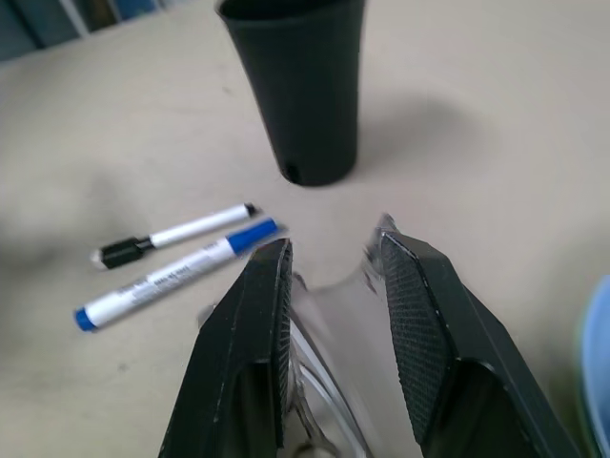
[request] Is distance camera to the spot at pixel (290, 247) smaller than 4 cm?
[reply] Nope
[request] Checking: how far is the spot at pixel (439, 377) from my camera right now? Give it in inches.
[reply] 2.4 in
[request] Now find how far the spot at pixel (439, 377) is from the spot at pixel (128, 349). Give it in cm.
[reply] 19.3 cm
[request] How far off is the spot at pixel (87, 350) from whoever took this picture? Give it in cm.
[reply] 21.1 cm
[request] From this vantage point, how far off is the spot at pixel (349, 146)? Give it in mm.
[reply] 264 mm
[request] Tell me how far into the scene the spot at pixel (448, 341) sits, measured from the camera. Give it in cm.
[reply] 6.1 cm
